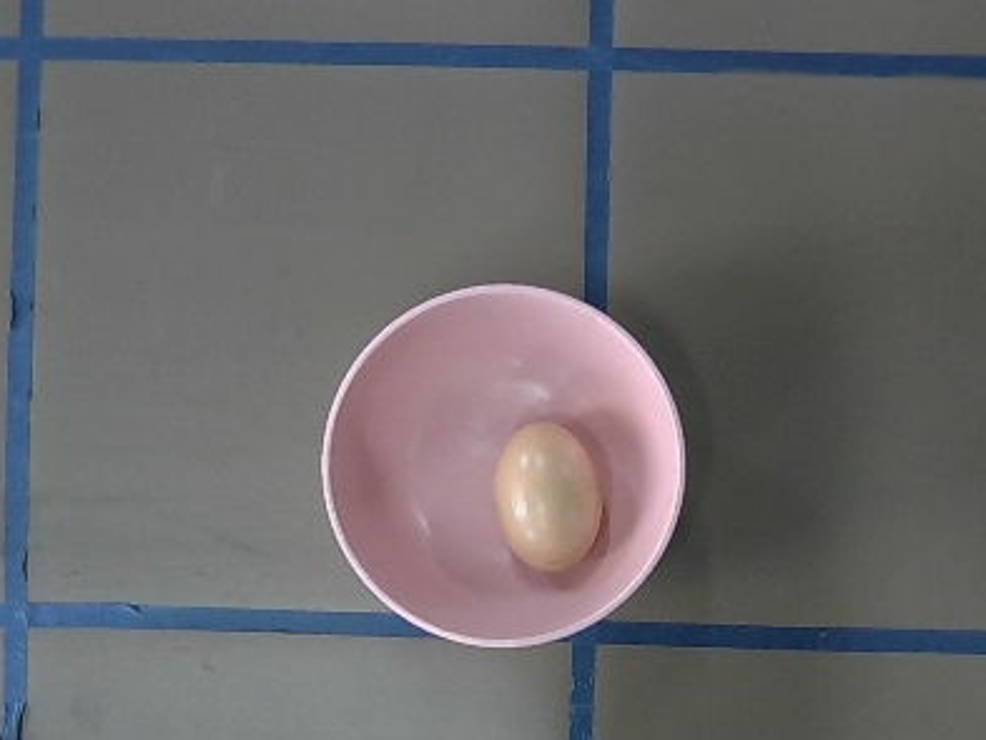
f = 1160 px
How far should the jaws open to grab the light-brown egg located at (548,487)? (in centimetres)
approx. 4.1 centimetres

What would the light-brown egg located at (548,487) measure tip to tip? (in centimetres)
approx. 5.8 centimetres

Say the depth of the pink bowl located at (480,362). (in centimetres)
approx. 46.5 centimetres

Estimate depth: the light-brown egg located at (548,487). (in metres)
approx. 0.449 metres

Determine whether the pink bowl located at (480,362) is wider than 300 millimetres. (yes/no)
no

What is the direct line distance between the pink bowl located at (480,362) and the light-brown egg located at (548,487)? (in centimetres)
approx. 5.9 centimetres

